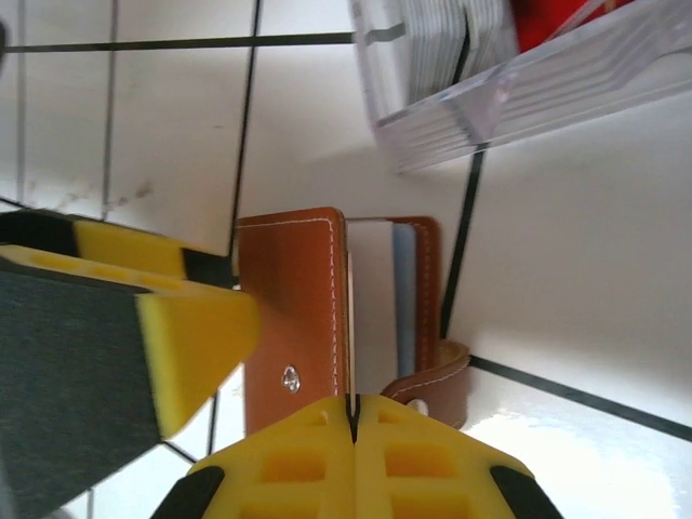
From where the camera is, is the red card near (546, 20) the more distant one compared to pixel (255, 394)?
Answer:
no
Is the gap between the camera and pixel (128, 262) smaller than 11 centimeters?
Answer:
no
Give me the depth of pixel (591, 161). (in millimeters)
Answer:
The depth is 117 millimeters.
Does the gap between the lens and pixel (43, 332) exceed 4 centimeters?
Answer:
yes
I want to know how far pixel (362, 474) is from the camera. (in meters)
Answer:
I'd estimate 0.061 meters.
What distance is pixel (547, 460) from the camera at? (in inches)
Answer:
Maybe 5.1 inches.
